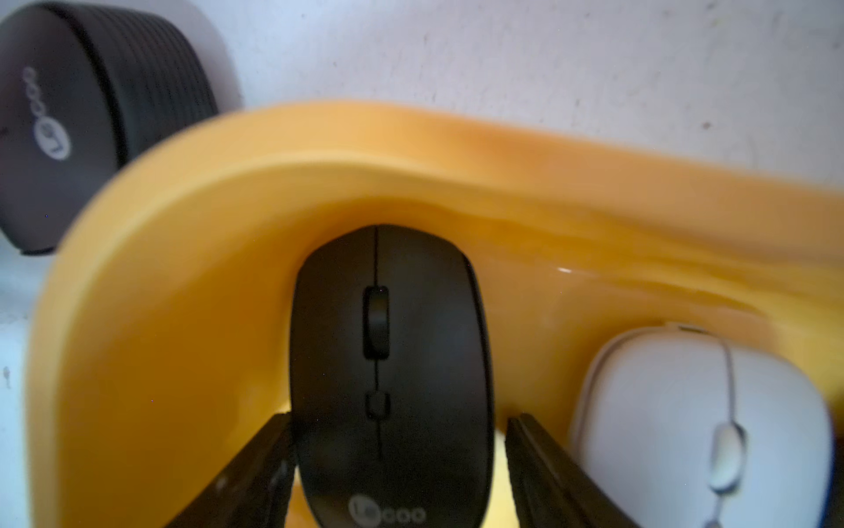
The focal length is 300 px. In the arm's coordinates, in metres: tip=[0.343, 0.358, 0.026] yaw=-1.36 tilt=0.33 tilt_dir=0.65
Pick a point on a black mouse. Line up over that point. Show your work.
Black mouse: pixel (394, 420)
Going straight down, the gripper lands at: (410, 432)
Error right in the picture ≈ -0.003 m
Error up in the picture ≈ 0.014 m
Picture right, in the arm's axes = (cos(yaw), sin(yaw)) = (cos(-1.36), sin(-1.36)) = (0.209, -0.978)
Picture up, in the arm's axes = (-sin(yaw), cos(yaw)) = (0.978, 0.209)
Move = error right × picture right + error up × picture up = -0.003 × (0.209, -0.978) + 0.014 × (0.978, 0.209) = (0.013, 0.006) m
Target = tip + move = (0.343, 0.358) + (0.013, 0.006) = (0.356, 0.364) m
Length of the move = √(0.013² + 0.006²) = 0.014 m
Lined up before the move (within 0.02 m)? 0.014 < 0.02, so yes
